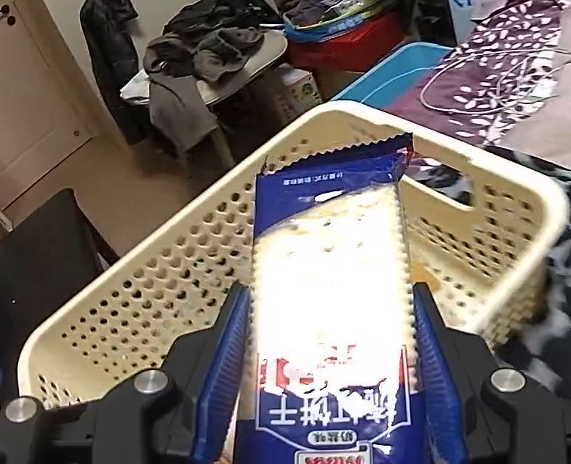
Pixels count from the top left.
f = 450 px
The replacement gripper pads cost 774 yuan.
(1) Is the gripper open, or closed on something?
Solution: The gripper is closed on a blue and white packet.
(2) Guess how far the point at 84,15 is from the lens. [centimeters] Just the number.
Solution: 142.7
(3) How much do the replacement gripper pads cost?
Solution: 774 yuan
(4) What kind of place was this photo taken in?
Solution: It looks like a cluttered room in a home, with clothes and patterned bedding around.
(5) Please tell me whether the point at 523,386 or the point at 308,253 is farther from the camera.
Solution: point at 308,253
(6) How far back from the lens is the basket located at 156,274? [centimeters] Just the number.
Solution: 29.3
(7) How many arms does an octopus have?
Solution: Eight arms
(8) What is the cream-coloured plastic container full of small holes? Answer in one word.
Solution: Basket
(9) Taking the point at 59,412 as the reference, how far behind it is the long blue cracker pack located at 331,319 in depth? [centimeters] Just the number.
Solution: 3.5
